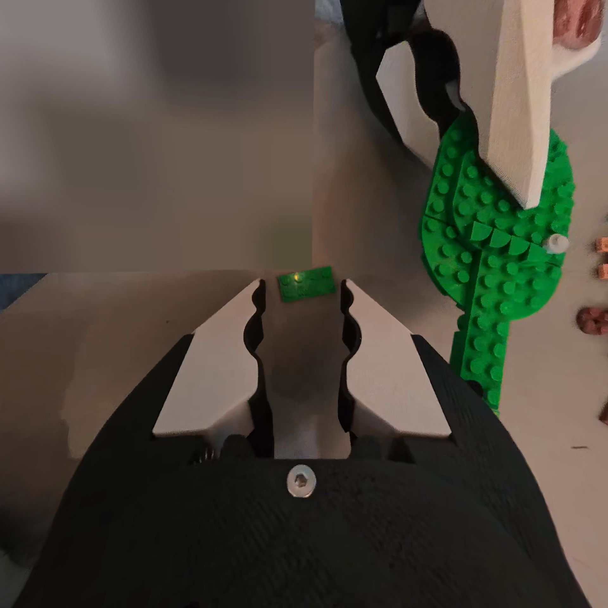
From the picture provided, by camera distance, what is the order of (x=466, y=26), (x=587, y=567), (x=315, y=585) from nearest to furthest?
(x=315, y=585)
(x=466, y=26)
(x=587, y=567)

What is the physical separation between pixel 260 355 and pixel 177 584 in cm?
11.5

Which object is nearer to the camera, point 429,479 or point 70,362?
point 429,479

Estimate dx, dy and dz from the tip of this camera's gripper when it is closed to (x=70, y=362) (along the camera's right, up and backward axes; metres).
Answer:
(-0.141, -0.049, -0.002)

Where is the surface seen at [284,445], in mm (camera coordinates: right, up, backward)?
(-11, -81, -147)

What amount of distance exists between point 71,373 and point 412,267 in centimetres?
21.7

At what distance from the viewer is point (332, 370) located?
0.151 meters

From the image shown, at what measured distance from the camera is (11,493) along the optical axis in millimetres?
147

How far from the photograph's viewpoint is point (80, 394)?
15.3 cm

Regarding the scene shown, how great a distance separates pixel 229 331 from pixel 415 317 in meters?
0.111

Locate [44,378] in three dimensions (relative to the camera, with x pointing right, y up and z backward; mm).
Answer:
(-157, -45, -154)

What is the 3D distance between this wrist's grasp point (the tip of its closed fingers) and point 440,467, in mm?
113

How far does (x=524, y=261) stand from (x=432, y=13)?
0.335 feet

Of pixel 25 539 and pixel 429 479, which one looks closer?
pixel 429 479

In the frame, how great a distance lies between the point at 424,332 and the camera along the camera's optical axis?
15.2 centimetres

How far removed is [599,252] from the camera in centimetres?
15.1

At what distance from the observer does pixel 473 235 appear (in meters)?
0.094

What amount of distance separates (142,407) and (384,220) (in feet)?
0.504

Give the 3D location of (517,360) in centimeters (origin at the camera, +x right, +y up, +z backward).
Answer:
(12.4, -3.3, -14.8)

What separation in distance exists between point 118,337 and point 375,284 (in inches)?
6.31

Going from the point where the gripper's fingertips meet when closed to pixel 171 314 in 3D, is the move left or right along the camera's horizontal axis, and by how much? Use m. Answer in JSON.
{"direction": "left", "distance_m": 0.081}

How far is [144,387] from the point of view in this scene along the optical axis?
0.074 meters

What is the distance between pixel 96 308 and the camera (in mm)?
158

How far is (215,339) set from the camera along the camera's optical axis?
0.298 feet

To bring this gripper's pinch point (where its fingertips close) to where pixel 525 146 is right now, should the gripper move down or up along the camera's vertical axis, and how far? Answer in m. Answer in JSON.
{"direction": "up", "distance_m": 0.042}

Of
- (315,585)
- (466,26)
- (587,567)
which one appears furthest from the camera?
(587,567)
